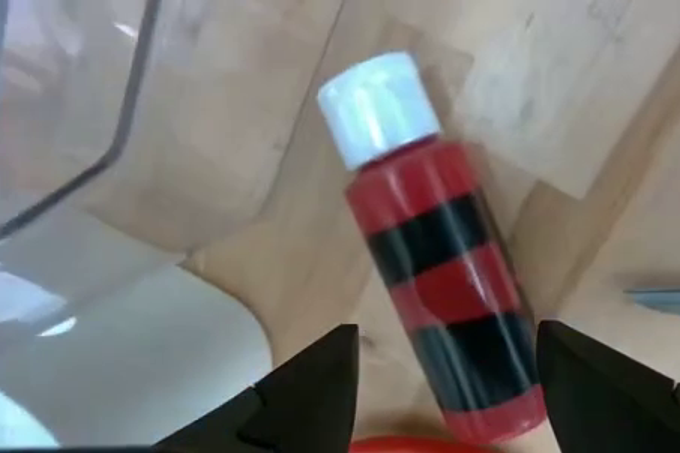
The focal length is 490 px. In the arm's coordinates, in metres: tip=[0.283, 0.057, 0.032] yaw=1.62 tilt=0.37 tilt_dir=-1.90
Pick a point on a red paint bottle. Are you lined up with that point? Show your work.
Red paint bottle: at (437, 270)
Spot straight below the gripper: (472, 331)
Offset right in the image ≈ -0.009 m
Offset up in the image ≈ 0.015 m
Image right, in the arm's axes = (cos(yaw), sin(yaw)) = (cos(1.62), sin(1.62)) = (-0.049, 0.999)
Image up, in the arm's axes = (-sin(yaw), cos(yaw)) = (-0.999, -0.049)
Move = offset right × image right + offset up × image up = -0.009 × (-0.049, 0.999) + 0.015 × (-0.999, -0.049) = (-0.015, -0.010) m
Target = tip + move = (0.283, 0.057) + (-0.015, -0.010) = (0.268, 0.047) m
Length of the move = √((-0.015)² + (-0.010)²) = 0.018 m
Lined up (within 0.02 m)? 0.018 < 0.02, so yes
